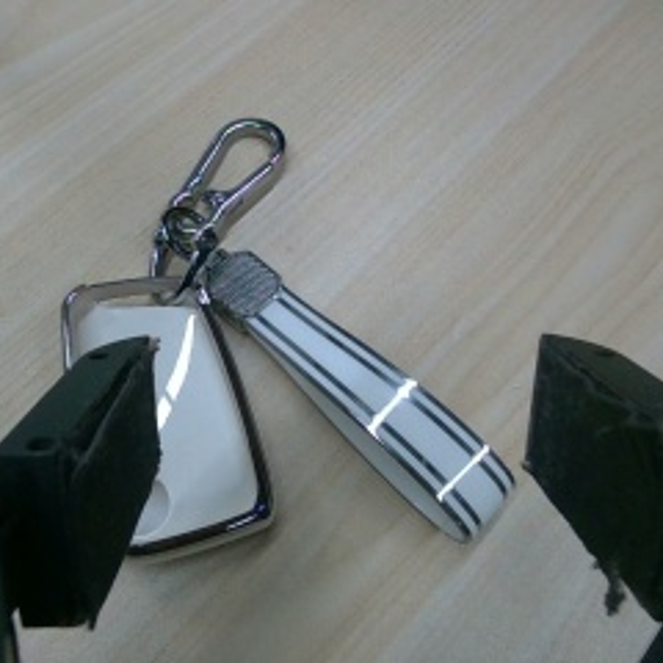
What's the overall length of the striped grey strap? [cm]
about 9.0cm
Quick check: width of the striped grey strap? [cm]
about 1.8cm
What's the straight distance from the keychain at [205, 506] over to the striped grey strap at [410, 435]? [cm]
about 4.7cm
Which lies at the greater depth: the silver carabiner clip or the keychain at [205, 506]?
the silver carabiner clip
